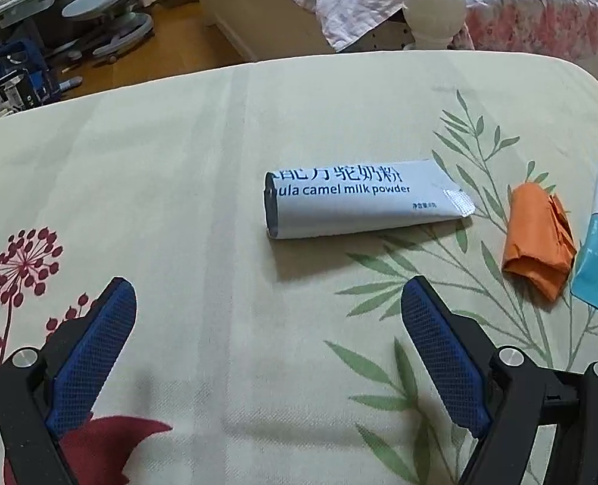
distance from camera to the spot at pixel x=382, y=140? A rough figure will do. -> 20 centimeters
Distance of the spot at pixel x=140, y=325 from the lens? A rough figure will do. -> 14 centimeters
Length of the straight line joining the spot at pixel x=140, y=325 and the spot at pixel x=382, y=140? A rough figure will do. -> 16 centimeters
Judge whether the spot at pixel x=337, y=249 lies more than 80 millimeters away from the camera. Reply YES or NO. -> YES
